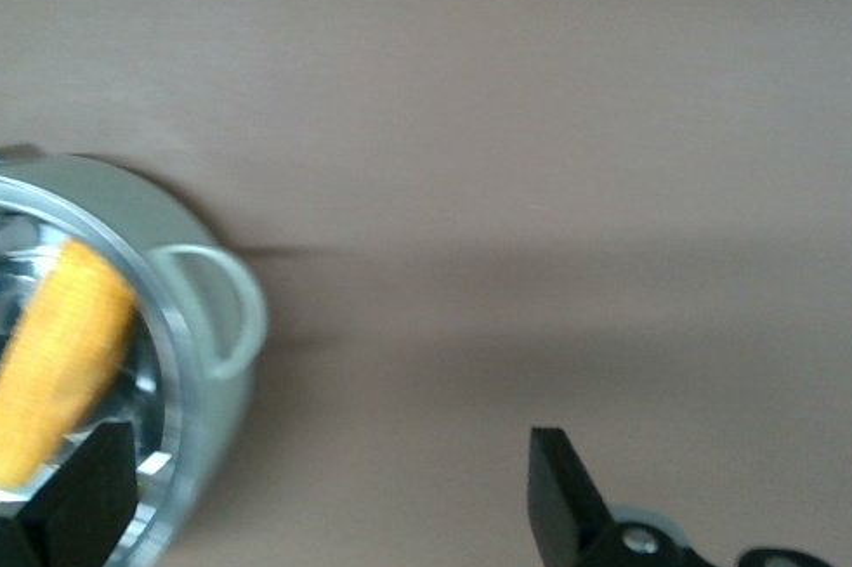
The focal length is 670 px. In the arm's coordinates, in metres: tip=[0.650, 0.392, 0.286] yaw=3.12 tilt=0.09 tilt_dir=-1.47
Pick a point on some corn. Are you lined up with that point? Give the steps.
Corn: pixel (72, 335)
Going straight down, the gripper lands at: (367, 275)
Offset right in the picture: about -0.166 m
Offset up in the picture: about -0.022 m
Picture right, in the arm's axes = (cos(yaw), sin(yaw)) = (cos(3.12), sin(3.12)) = (-1.000, 0.022)
Picture up, in the arm's axes = (-sin(yaw), cos(yaw)) = (-0.022, -1.000)
Move = offset right * picture right + offset up * picture up = -0.166 * (-1.000, 0.022) + (-0.022) * (-0.022, -1.000) = (0.166, 0.018) m
Goal = tip + move = (0.650, 0.392) + (0.166, 0.018) = (0.816, 0.410) m
Length of the move = sqrt(0.166^2 + 0.018^2) = 0.167 m
Lined up (within 0.02 m)? 0.167 >= 0.02, so no
